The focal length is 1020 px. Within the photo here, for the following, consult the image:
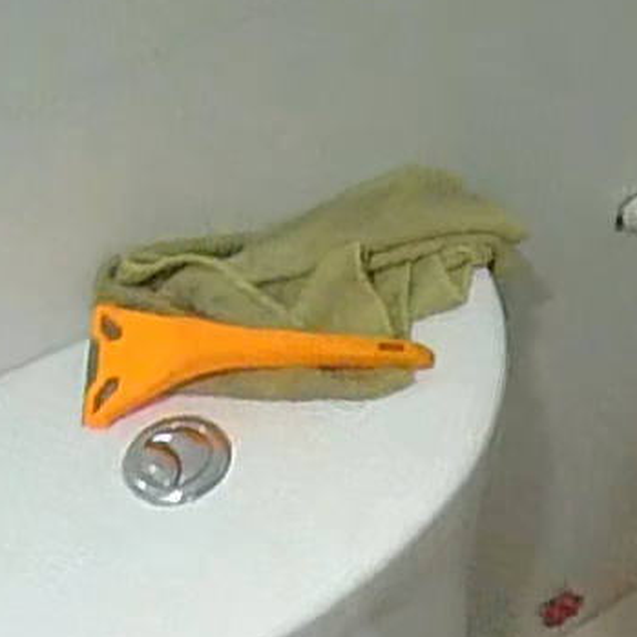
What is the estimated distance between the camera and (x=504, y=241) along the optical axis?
539 mm

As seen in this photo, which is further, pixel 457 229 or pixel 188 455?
pixel 457 229

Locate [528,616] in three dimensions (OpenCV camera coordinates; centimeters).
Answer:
(21.8, 30.9, 104.9)

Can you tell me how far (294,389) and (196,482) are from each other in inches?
2.49

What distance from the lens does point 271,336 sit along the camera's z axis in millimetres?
467

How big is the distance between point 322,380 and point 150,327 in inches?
3.31

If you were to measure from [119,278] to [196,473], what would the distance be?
0.342ft

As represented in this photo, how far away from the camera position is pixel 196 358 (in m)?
0.466

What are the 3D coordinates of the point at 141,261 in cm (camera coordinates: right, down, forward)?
(-8.6, -2.7, 49.4)

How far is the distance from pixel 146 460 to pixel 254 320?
0.084 metres

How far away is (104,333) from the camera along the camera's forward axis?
0.490m

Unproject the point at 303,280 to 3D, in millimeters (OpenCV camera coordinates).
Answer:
(-7, -18, 491)

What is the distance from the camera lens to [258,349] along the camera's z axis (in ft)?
1.534

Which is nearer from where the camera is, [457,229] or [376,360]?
[376,360]

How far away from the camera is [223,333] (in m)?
0.465

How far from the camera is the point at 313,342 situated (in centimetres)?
46.9

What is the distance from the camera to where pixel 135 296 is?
0.488 m

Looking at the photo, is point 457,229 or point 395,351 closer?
point 395,351

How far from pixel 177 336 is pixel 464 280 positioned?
151mm

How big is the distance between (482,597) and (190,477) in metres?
0.674

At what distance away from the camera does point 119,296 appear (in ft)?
1.602
